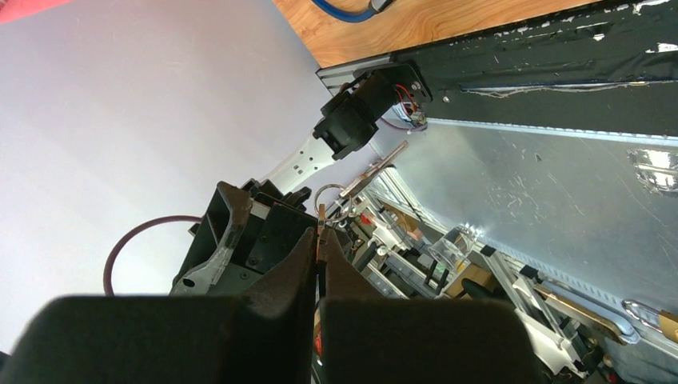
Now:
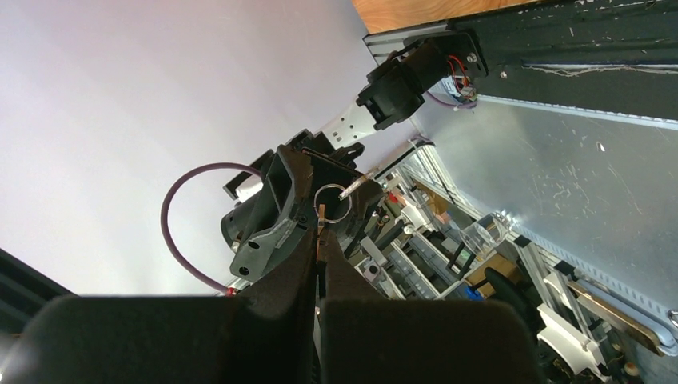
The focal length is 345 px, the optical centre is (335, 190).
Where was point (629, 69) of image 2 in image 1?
[548, 89]
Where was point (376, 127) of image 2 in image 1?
[335, 157]
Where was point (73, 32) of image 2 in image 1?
[17, 87]
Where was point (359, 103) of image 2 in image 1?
[316, 136]
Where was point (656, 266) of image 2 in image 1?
[604, 261]
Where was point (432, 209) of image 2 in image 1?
[403, 227]
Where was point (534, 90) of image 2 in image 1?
[474, 111]
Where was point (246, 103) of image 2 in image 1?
[206, 144]
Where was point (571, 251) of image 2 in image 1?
[532, 255]
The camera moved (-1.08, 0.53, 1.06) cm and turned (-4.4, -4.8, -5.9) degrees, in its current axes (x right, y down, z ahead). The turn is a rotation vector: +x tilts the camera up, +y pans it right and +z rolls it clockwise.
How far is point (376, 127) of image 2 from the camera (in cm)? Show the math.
Same point in image 1: (335, 157)
Lens distortion: small
Without the rotation = (335, 157) rotated by (4.4, 4.8, 5.9) degrees = (369, 132)
Disparity in x = 369 - 376 = -7 px, too small to triangulate
Depth by eye: about 52.5 cm
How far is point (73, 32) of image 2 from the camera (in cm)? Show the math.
Same point in image 1: (17, 87)
Lens distortion: small
Without the rotation = (17, 87) rotated by (4.4, 4.8, 5.9) degrees = (71, 36)
Disparity in y = 36 - 32 = 4 px, too small to triangulate
Depth by eye: about 66.0 cm
